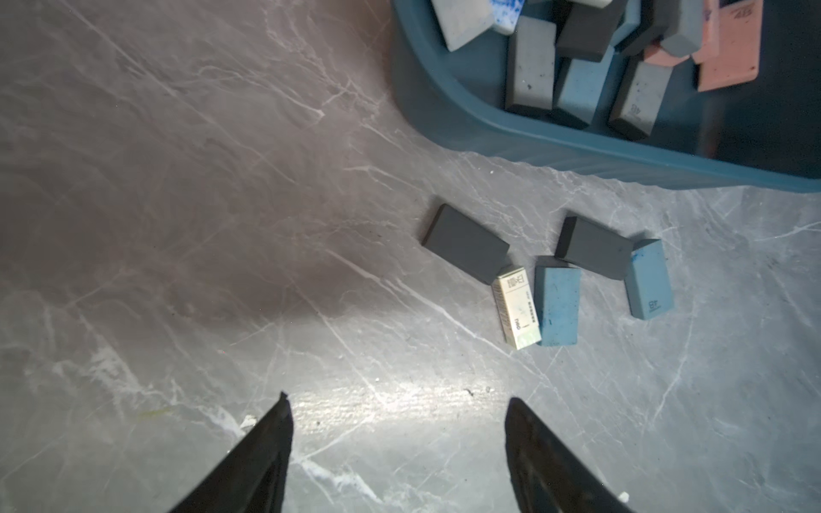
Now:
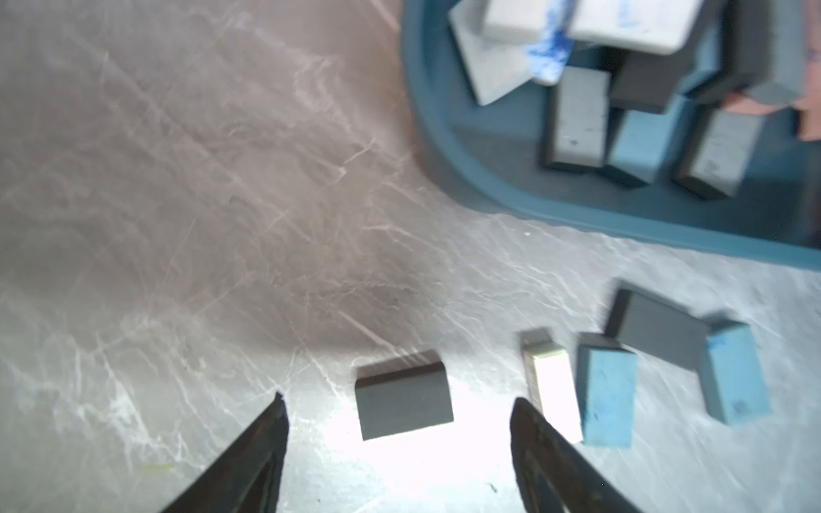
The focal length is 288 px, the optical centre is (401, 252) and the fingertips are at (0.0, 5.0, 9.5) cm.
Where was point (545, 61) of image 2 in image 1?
[504, 10]
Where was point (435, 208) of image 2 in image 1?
[411, 149]
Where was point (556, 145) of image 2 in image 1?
[515, 88]
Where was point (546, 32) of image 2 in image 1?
out of view
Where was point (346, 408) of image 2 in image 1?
[338, 338]
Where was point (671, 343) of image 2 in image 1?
[605, 258]
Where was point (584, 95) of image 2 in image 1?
[536, 44]
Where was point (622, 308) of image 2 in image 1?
[569, 232]
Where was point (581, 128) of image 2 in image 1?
[535, 73]
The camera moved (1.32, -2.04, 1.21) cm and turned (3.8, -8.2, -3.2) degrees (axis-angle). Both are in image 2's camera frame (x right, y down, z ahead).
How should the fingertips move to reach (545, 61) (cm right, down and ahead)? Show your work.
In image 1: (504, 10)
Lens distortion: small, but non-square pixels can throw off triangulation
Depth ≈ 13.5 cm
Right of the camera ≈ 6.8 cm
Down from the camera ≈ -8.4 cm
Offset = (right, down, depth) - fingertips = (6.8, -8.4, 13.5) - (0.0, 5.0, 9.5) = (6.8, -13.4, 4.0) cm
Is that point where the fingertips would close? no
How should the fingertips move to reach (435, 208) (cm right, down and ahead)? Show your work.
In image 1: (411, 149)
Lens distortion: small, but non-square pixels can throw off triangulation
Depth ≈ 14.7 cm
Right of the camera ≈ 1.7 cm
Down from the camera ≈ -2.1 cm
Offset = (right, down, depth) - fingertips = (1.7, -2.1, 14.7) - (0.0, 5.0, 9.5) = (1.7, -7.1, 5.2) cm
Is that point where the fingertips would close? no
